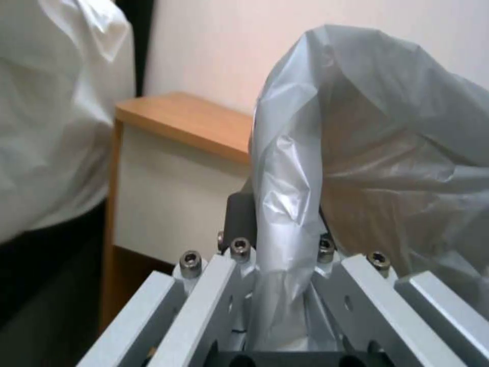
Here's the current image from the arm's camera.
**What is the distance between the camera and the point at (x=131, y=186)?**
About 35.1 cm.

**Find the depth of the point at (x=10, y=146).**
About 19.1 cm.

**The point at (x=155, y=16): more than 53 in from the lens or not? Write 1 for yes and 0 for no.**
0

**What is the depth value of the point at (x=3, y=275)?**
About 30.6 cm.

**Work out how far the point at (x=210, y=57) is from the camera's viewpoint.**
About 61.5 cm.

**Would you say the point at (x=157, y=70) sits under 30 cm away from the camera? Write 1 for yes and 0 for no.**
0

